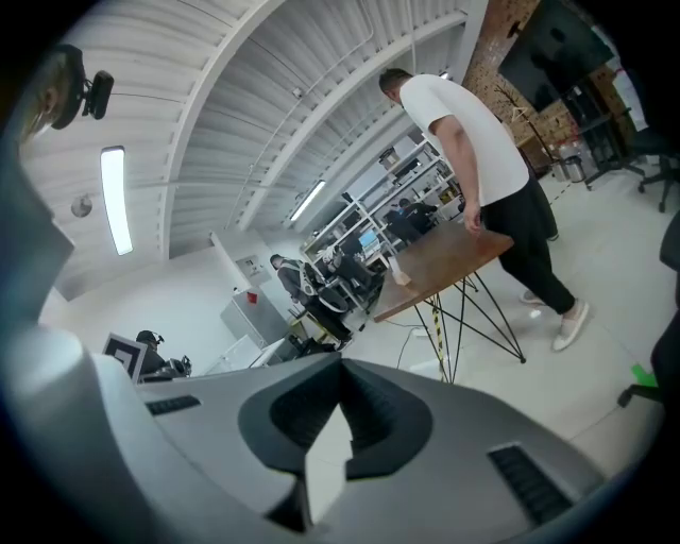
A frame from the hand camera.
Input: What's the range from the camera to pixel <210, 205>?
(a) 0.99 meters
(b) 0.49 meters
(c) 1.98 meters
Output: (c) 1.98 meters
Input: Check whether the distance from the camera to the table near <452, 258> is below 0.3 meters.
(a) No
(b) Yes
Output: (a) No
Input: Ranking pixel <410, 216> and the holder near <402, 274> by distance from the camera, which comes out farther?
(a) the holder near <402, 274>
(b) pixel <410, 216>
Output: (b) pixel <410, 216>
Input: Check whether pixel <199, 247> lies at a greater depth than pixel <411, 370>.
(a) Yes
(b) No
Output: (a) Yes
Input: In terms of distance from the camera, does pixel <299, 233> exceed pixel <255, 190>?
(a) No
(b) Yes
Output: (b) Yes
Input: What is the distance between the camera and pixel <427, 192>?
(a) 2.69 meters
(b) 3.79 meters
Output: (a) 2.69 meters
Input: how far pixel <410, 216> from the table near <452, 258>
(a) 1.08 meters
(b) 5.57 meters
(c) 1.87 meters
(d) 3.22 meters
Output: (c) 1.87 meters
